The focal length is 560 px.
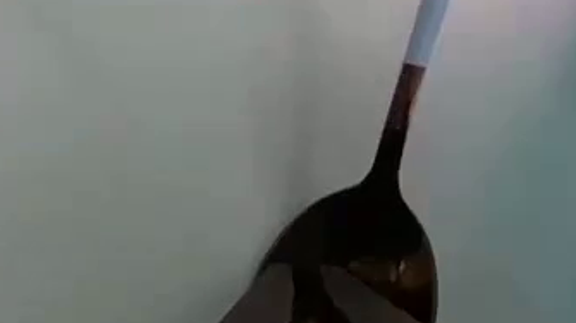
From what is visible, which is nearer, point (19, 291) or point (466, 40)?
point (19, 291)

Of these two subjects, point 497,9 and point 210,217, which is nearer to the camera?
point 210,217

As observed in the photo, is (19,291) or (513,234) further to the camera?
(513,234)

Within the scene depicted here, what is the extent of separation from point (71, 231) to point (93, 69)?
0.104 ft

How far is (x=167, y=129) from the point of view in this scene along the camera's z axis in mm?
110

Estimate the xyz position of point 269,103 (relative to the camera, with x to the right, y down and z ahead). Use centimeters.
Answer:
(-0.4, -1.2, 11.6)

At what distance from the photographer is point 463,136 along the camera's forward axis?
124mm

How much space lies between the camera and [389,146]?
0.12 meters

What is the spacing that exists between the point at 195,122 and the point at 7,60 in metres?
0.04

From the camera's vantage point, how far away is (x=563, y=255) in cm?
12.5

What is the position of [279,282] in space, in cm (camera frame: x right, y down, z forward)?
(-0.2, 2.1, 9.6)

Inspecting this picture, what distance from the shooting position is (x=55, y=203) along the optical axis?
0.335 ft

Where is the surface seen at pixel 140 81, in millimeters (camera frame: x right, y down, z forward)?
(-29, -16, 110)

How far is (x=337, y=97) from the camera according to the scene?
0.12m

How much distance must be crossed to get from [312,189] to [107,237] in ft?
0.14

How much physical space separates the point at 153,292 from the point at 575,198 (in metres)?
0.10

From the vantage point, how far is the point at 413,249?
110 millimetres

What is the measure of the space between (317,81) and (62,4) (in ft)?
0.17

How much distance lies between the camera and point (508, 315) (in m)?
0.12

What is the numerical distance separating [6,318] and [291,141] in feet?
0.21

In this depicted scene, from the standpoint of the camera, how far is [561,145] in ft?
0.43
